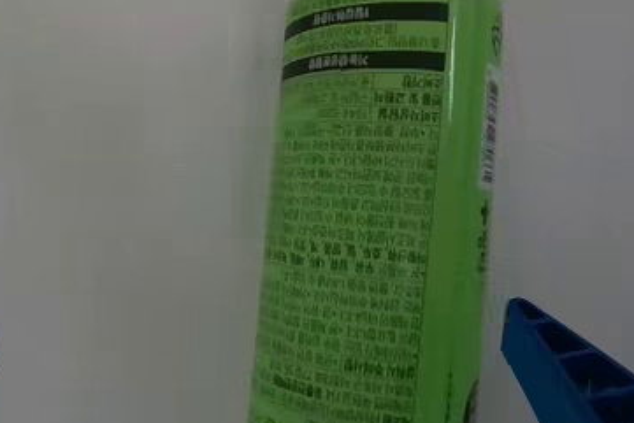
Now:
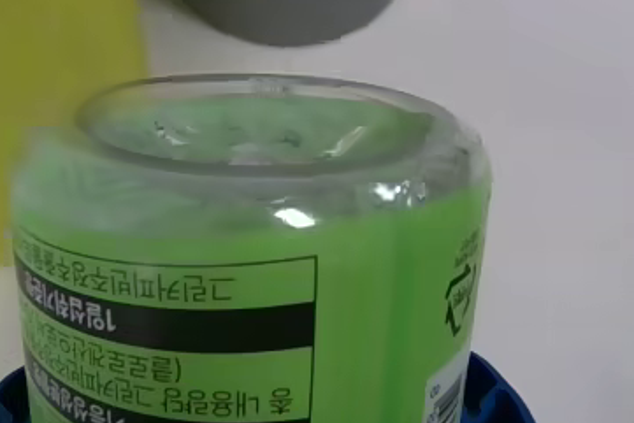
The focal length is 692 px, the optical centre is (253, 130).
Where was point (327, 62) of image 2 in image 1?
out of view
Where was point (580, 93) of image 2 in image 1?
out of view
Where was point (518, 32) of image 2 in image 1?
out of view
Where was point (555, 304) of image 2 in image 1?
out of view
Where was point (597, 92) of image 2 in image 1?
out of view
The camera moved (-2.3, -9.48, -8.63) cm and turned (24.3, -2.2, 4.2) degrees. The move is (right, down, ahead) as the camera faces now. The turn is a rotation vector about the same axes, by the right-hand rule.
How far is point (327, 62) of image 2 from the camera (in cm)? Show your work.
Match in image 1: out of view, so can't triangulate
Depth by eye ≈ 44.6 cm
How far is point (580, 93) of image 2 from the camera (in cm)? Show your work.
Match in image 1: out of view, so can't triangulate
Depth by eye ≈ 41.0 cm
